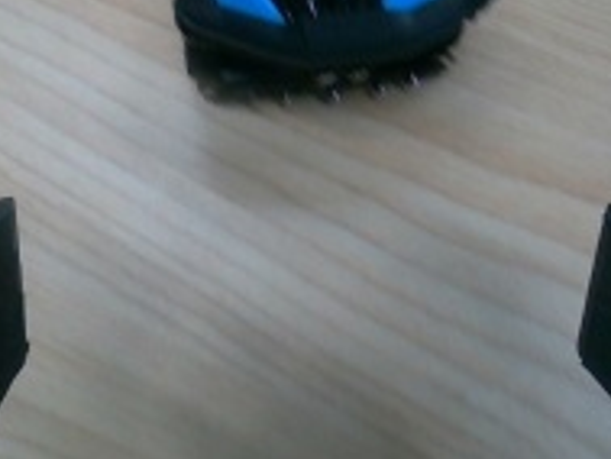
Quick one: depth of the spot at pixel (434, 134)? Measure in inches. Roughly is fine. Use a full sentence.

From where the picture was taken, the spot at pixel (434, 134) is about 7 in away.

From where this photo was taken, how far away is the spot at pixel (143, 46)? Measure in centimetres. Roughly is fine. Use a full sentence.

The camera sees the spot at pixel (143, 46) at a depth of 18 cm.

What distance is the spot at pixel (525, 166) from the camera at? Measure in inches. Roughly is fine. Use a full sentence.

The camera sees the spot at pixel (525, 166) at a depth of 6 in.

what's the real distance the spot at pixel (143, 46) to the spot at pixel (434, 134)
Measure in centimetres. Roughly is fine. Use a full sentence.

The segment joining the spot at pixel (143, 46) and the spot at pixel (434, 134) has a length of 8 cm.

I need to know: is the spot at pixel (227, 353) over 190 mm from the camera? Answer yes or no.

no

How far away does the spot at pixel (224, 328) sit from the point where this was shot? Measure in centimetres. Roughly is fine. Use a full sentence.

In this image, the depth of the spot at pixel (224, 328) is roughly 14 cm.

